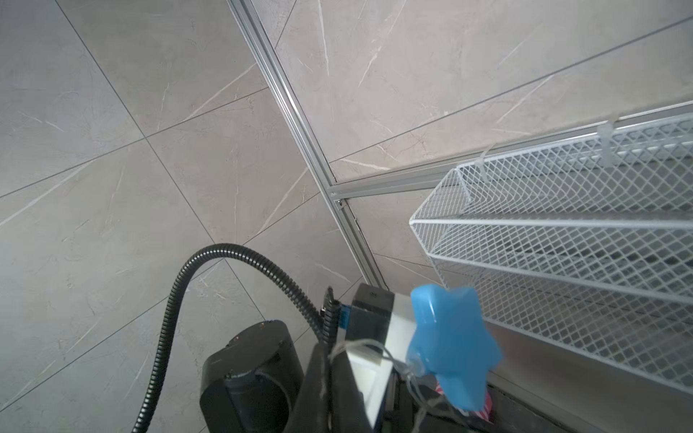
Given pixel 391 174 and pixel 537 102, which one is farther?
pixel 391 174

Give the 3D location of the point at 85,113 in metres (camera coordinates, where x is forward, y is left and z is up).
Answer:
(0.396, 0.406, 0.159)

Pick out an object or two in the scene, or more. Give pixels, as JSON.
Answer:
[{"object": "string light", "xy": [362, 341]}, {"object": "blue star lamp", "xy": [449, 349]}]

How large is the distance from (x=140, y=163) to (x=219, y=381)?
0.431 m

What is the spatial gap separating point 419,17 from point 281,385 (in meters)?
0.355

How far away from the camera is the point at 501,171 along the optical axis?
0.841 feet

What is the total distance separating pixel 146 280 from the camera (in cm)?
43.7

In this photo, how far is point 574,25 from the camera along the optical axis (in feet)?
0.620

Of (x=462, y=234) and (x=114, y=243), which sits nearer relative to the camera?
(x=462, y=234)

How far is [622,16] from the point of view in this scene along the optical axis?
17.1 centimetres

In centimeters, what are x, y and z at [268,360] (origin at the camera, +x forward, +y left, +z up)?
(16.2, 4.4, -8.9)

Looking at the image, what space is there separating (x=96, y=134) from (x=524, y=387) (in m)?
0.844

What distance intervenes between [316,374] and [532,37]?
11.53 inches

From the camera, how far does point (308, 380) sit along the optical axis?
0.239 feet

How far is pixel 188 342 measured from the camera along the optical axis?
0.469 metres

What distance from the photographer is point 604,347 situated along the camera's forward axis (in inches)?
7.69

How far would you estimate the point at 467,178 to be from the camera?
0.289 m
